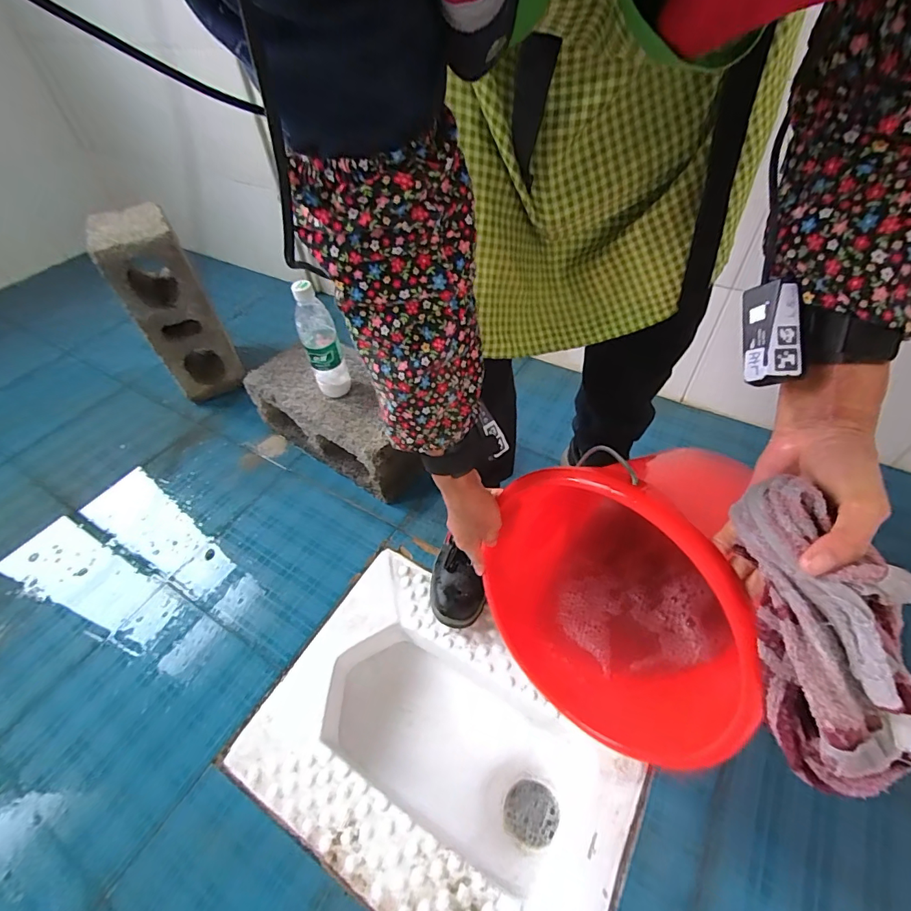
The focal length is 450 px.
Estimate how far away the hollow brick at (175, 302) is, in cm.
102.4
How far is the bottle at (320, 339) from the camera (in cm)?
80.5
